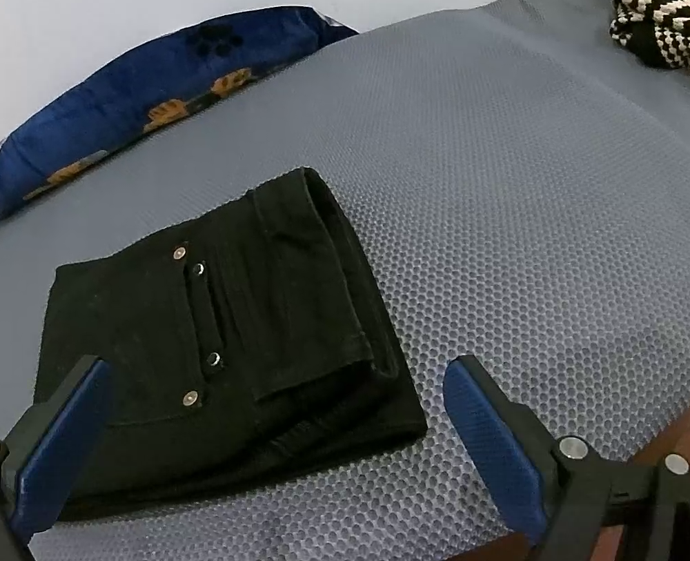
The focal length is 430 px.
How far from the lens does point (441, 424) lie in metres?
0.211

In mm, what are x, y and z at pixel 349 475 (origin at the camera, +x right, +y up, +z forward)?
(5, -102, 207)

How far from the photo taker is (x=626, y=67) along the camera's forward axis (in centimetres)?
43.0

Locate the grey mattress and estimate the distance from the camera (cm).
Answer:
(557, 254), 25.4 cm

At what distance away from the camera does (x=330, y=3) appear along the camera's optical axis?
57.1 cm

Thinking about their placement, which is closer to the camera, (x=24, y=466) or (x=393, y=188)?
(x=24, y=466)

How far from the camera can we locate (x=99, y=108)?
1.604 ft

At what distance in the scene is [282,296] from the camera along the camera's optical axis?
240 mm

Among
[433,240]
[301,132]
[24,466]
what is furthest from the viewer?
[301,132]

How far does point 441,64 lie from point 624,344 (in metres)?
0.379

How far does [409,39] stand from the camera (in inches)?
20.32

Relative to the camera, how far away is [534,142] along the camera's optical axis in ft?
1.065

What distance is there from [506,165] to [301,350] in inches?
8.91

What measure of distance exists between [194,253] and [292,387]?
0.133 m

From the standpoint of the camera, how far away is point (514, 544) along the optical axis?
0.534 feet

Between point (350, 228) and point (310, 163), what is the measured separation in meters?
0.134

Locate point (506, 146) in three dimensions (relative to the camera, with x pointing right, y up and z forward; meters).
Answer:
(0.140, 0.109, 0.331)

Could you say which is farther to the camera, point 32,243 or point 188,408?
point 32,243
